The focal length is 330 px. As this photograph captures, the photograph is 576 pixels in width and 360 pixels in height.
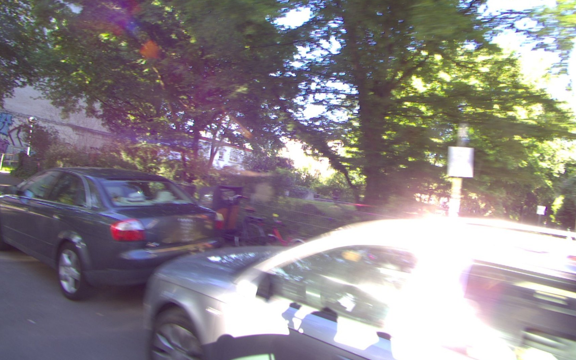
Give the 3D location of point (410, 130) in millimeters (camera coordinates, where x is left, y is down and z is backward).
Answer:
(-2872, -1103, -7704)

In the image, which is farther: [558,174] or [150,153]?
[558,174]

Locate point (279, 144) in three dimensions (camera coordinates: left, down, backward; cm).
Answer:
(35, -139, -1379)

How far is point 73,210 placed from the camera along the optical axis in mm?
4071

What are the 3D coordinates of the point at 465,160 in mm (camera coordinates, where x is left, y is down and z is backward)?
(-2629, -274, -4821)

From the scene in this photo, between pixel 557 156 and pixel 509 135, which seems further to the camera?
pixel 557 156

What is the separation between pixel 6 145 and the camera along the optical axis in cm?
2634

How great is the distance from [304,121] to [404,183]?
3.42m

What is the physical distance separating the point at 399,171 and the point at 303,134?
2.86m

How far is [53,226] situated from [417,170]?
7.05m

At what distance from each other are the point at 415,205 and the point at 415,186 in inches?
96.4

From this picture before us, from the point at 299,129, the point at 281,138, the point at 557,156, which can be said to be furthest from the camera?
the point at 557,156

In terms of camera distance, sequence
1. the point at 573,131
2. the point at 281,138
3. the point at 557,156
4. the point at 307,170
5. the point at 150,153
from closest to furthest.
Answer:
the point at 573,131 < the point at 150,153 < the point at 281,138 < the point at 557,156 < the point at 307,170

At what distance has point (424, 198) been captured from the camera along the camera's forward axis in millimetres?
7223

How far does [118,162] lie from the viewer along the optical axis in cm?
1339

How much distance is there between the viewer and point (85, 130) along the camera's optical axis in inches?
1196

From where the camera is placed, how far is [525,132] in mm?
5770

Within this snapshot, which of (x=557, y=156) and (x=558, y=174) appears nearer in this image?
(x=557, y=156)

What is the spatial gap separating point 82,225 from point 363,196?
5.94 meters

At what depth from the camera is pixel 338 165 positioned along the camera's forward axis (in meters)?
8.53

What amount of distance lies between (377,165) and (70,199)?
18.8ft

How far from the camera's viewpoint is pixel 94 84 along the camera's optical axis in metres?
16.8

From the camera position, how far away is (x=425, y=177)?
805 centimetres
